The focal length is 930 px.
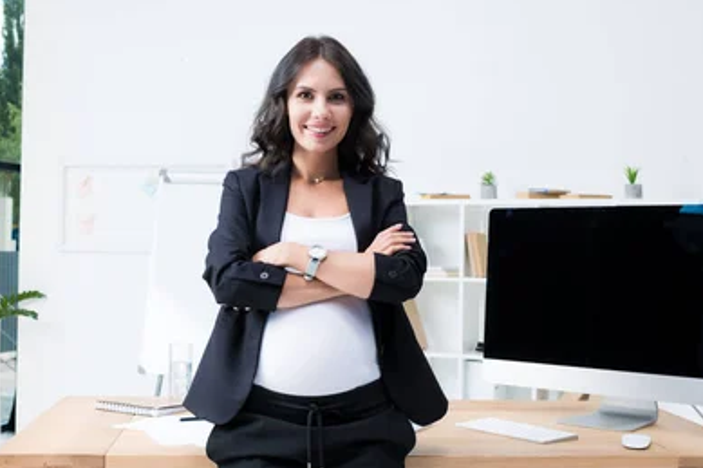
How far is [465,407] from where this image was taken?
2.46 m

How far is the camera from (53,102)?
5178 millimetres

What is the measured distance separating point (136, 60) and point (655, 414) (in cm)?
367

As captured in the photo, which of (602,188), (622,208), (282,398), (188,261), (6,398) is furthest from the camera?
(6,398)

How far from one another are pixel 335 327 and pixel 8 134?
4620mm

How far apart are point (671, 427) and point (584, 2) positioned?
294 cm

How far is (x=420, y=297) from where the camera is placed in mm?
4904

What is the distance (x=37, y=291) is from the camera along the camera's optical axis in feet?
16.8

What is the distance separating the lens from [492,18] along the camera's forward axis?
4771 mm

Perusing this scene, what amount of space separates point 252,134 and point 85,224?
10.9 ft

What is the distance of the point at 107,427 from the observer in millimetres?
2091

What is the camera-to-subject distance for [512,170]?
15.5 ft

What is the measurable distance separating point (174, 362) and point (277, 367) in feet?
2.20

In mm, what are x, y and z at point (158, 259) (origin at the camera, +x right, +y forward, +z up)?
(-735, 3526, -96)

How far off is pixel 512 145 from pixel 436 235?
597 millimetres

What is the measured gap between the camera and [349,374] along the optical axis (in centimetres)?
181

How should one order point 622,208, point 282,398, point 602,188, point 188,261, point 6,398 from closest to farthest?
point 282,398
point 622,208
point 188,261
point 602,188
point 6,398

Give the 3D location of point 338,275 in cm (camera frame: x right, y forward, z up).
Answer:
(-2, 180, -8)

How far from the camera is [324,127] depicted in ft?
6.29

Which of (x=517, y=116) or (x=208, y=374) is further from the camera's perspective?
(x=517, y=116)

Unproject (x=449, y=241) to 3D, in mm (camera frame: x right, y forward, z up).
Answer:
(496, 4777, -36)

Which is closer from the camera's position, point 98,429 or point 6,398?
point 98,429

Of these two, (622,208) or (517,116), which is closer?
(622,208)
